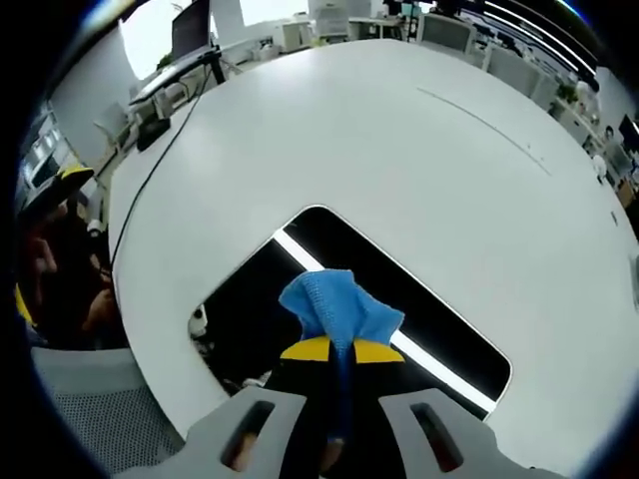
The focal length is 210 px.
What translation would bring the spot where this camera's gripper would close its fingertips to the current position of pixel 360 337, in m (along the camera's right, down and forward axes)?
(0.004, -0.004, -0.021)

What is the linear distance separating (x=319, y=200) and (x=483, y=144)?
25.4cm

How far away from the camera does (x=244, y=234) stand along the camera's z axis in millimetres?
172

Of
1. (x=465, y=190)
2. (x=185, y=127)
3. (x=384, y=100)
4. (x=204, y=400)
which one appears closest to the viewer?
(x=204, y=400)

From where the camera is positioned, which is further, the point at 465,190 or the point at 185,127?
the point at 185,127

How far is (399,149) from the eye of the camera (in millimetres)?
210

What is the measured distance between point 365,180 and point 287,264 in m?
0.106

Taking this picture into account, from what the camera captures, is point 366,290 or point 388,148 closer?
point 366,290

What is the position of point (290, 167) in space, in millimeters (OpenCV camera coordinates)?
(-44, -79, 204)

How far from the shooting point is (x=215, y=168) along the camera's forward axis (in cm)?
21.6

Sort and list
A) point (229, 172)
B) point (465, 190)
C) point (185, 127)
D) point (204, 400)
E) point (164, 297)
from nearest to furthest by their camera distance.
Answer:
point (204, 400)
point (164, 297)
point (465, 190)
point (229, 172)
point (185, 127)

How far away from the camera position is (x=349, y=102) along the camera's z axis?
10.40 inches

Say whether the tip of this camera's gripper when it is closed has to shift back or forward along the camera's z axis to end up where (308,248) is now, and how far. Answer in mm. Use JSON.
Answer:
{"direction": "forward", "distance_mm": 31}

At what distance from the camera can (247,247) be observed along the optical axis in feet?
0.545

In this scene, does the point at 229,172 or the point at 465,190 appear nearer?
the point at 465,190

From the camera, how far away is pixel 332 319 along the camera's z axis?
106 mm

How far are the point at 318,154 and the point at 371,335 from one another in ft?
0.597

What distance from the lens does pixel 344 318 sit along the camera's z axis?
10.8 cm

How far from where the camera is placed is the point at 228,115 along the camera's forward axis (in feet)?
0.917

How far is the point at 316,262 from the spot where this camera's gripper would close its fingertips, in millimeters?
54

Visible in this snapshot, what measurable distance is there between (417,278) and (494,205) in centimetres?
13.2

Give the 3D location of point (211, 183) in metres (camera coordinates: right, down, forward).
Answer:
(-0.139, -0.069, 0.204)

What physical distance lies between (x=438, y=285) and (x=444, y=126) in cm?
23.3

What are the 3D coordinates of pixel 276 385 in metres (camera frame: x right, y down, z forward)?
(-0.020, 0.051, 0.061)

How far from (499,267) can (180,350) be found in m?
0.289

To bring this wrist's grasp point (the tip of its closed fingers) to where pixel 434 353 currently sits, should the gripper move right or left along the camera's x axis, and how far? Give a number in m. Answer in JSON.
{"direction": "right", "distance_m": 0.059}

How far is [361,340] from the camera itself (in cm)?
10.3
